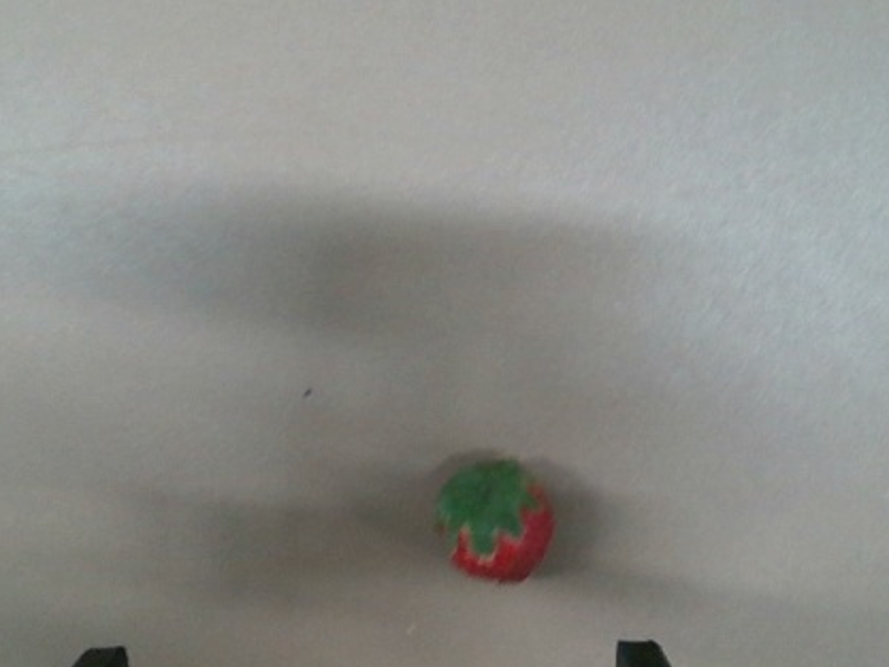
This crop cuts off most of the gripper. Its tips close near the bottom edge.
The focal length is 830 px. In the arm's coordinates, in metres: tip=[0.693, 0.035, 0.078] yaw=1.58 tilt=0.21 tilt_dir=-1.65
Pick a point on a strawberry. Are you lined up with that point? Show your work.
Strawberry: pixel (493, 506)
Going straight down, the gripper lands at: (446, 534)
Error right in the picture ≈ 0.017 m
Error up in the picture ≈ 0.017 m
Picture right, in the arm's axes = (cos(yaw), sin(yaw)) = (cos(1.58), sin(1.58)) = (-0.009, 1.000)
Picture up, in the arm's axes = (-sin(yaw), cos(yaw)) = (-1.000, -0.009)
Move = error right · picture right + error up · picture up = 0.017 · (-0.009, 1.000) + 0.017 · (-1.000, -0.009) = (-0.017, 0.017) m
New position = tip + move = (0.693, 0.035) + (-0.017, 0.017) = (0.676, 0.052) m
Length of the move = √((-0.017)² + 0.017²) = 0.024 m
Lined up (within 0.02 m)? 0.024 ≥ 0.02, so no
